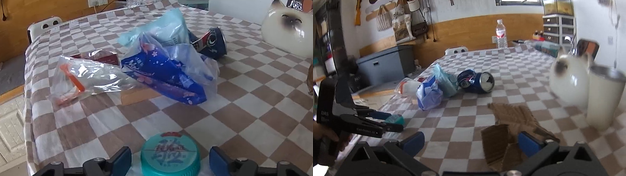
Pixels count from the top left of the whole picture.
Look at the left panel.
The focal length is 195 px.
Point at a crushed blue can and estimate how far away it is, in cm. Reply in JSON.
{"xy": [211, 43], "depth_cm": 30.6}
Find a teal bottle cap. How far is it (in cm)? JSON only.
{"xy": [170, 162], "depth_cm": 14.3}
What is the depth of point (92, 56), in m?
0.297
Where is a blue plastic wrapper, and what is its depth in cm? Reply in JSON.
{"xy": [168, 71], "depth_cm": 21.3}
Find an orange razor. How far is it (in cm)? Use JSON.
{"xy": [76, 81], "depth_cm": 20.4}
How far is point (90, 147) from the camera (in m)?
0.173
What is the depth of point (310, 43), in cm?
34.2
